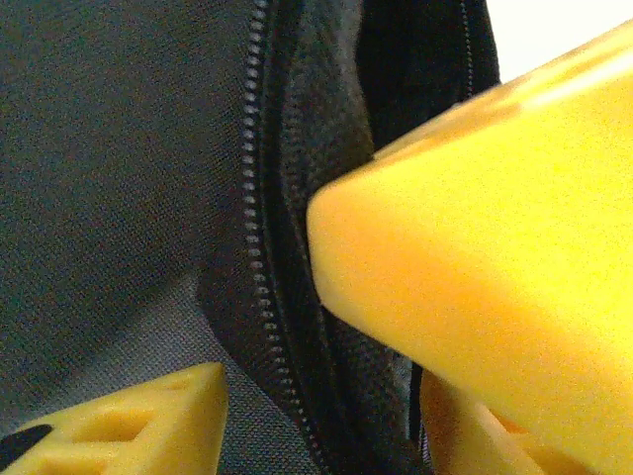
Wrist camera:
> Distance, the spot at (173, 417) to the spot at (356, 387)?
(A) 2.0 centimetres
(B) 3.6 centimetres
(B)
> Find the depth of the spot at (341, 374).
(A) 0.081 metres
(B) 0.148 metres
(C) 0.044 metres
(A)
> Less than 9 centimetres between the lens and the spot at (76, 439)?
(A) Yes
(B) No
(A)
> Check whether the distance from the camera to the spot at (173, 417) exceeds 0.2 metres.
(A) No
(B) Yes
(A)
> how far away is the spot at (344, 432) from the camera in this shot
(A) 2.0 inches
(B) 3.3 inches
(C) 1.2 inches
(B)
